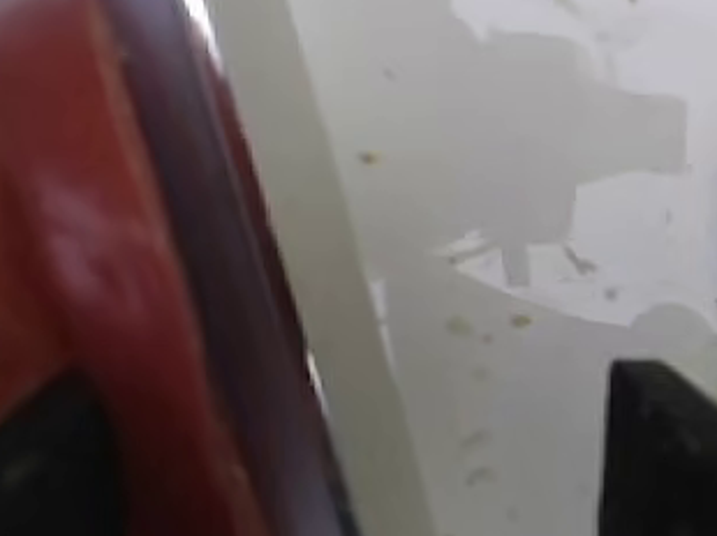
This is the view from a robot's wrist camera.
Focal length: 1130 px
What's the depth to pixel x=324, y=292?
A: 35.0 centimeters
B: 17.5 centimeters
B
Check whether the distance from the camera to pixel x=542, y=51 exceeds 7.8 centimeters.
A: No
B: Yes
B
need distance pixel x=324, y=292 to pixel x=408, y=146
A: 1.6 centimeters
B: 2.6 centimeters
B
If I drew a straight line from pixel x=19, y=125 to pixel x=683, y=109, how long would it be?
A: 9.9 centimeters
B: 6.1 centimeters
A
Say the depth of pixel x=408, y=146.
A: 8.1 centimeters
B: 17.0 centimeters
B
